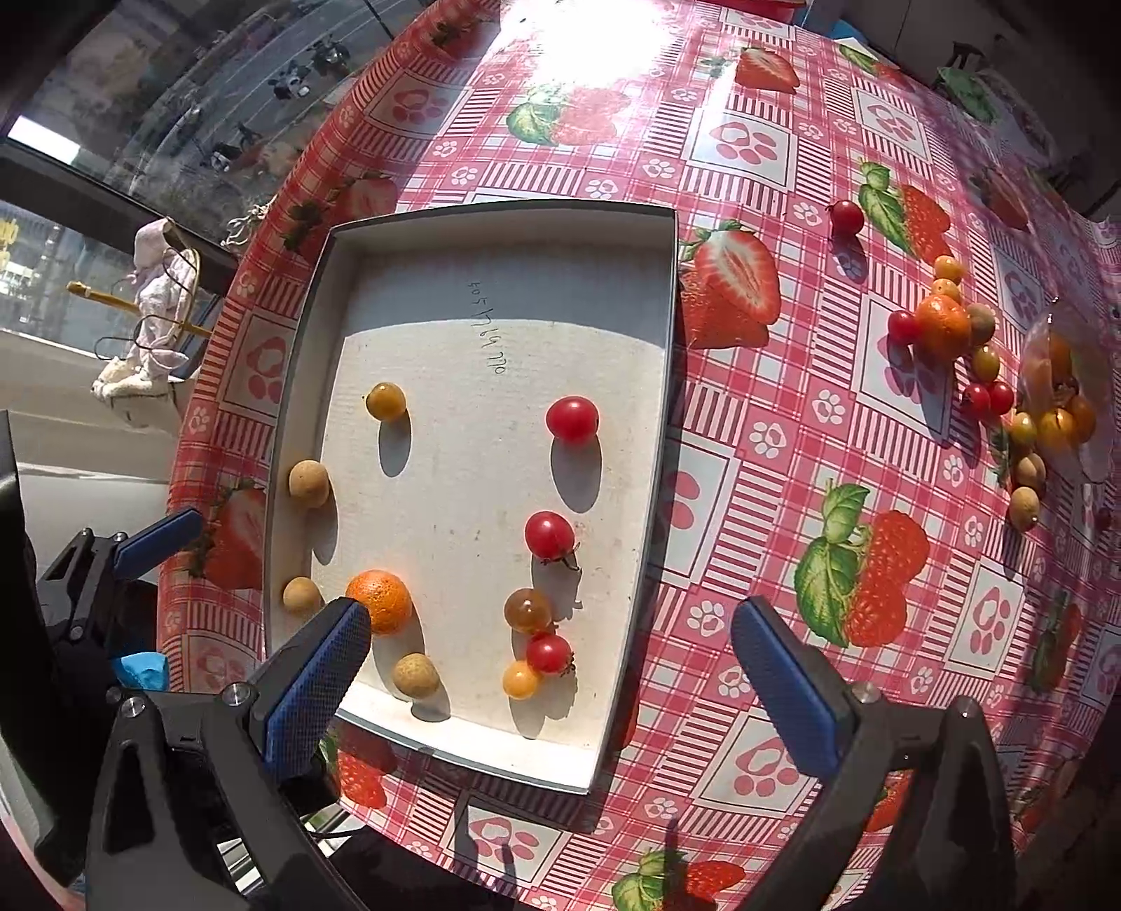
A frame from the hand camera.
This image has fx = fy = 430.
the red cherry tomato at column 551, row 539 how wide About 0.9 inches
What distance is there between the red cherry tomato at column 551, row 539 and the round fruit at column 379, row 589? About 3.7 inches
